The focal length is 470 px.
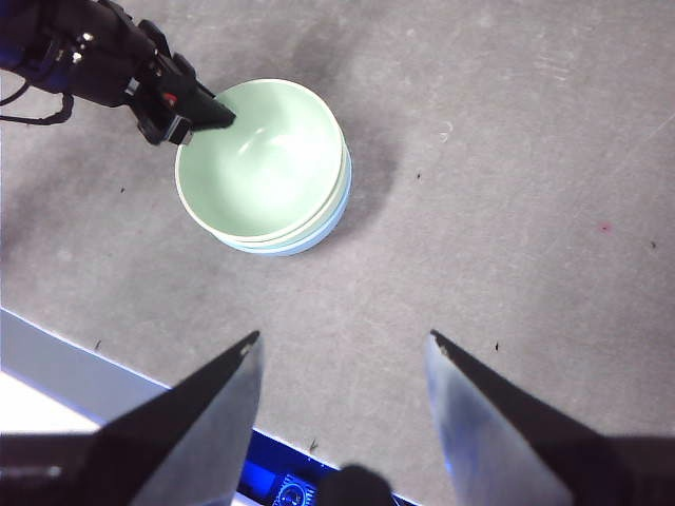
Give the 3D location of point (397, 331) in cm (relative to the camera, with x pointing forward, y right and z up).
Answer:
(39.1, 4.2, -6.6)

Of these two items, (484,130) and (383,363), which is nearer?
(383,363)

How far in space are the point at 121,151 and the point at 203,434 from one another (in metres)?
0.492

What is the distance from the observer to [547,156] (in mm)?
418

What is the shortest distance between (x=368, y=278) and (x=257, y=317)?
10.3 cm

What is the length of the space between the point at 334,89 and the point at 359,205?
135 millimetres

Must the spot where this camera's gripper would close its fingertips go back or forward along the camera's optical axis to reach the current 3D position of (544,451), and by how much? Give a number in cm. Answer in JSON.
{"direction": "back", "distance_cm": 6.1}

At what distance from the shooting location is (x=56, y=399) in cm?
43.1

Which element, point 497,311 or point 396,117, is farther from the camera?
point 396,117

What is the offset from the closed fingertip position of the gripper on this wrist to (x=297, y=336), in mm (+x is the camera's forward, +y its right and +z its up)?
(271, -41, -47)

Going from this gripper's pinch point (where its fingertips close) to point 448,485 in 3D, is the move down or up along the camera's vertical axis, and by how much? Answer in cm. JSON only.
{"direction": "down", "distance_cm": 14.5}

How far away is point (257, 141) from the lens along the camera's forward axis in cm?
42.9

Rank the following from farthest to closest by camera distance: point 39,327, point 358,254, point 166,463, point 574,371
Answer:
1. point 39,327
2. point 358,254
3. point 574,371
4. point 166,463

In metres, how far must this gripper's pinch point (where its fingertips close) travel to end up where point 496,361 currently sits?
0.270

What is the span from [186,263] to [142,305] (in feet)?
0.178

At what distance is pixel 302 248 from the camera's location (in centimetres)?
38.9

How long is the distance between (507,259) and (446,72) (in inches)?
7.89

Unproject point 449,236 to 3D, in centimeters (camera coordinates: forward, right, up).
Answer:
(41.0, 9.0, 1.3)

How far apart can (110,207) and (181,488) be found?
0.465 metres

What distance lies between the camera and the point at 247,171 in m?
0.430

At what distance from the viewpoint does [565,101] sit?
434 mm

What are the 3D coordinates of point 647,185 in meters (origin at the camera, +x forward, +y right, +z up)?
(0.394, 0.248, 0.055)

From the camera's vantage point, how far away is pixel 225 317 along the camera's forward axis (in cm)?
42.2

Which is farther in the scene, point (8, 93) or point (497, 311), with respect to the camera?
point (8, 93)

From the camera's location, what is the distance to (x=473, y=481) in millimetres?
99

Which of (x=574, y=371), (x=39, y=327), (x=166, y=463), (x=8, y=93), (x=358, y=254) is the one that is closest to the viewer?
(x=166, y=463)

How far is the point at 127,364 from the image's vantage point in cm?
42.5
